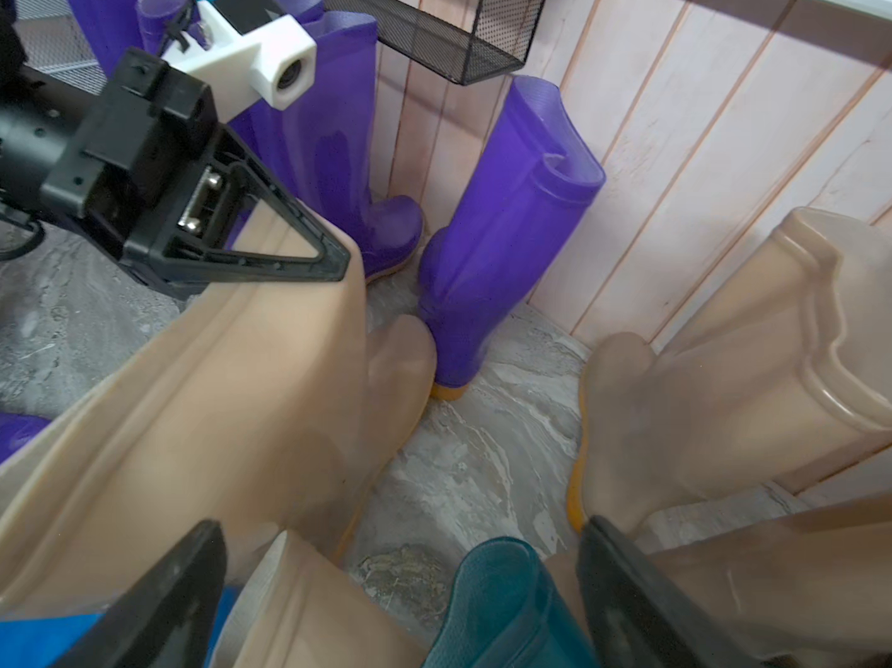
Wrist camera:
Is the beige rain boot at pixel (x=229, y=401) leftward or rightward of the gripper? left
Forward gap along the approach axis between gripper tips and the beige rain boot at pixel (x=229, y=401)? Use cm. Digits only. 7.1
